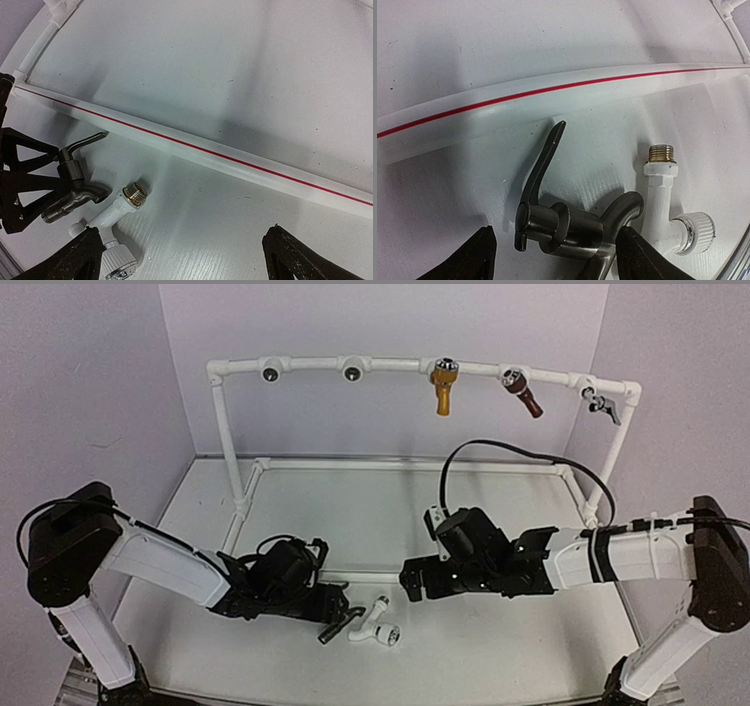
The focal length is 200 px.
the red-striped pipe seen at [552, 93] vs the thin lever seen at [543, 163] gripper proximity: the thin lever
